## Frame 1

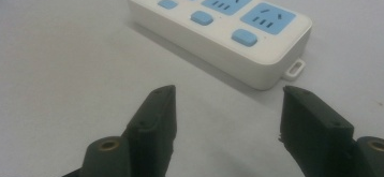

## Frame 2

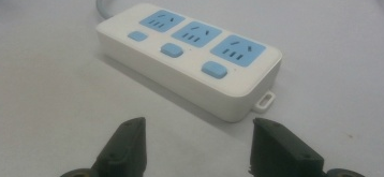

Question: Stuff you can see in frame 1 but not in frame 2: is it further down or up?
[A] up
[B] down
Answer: B

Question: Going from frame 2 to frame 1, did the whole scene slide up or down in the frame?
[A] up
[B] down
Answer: A

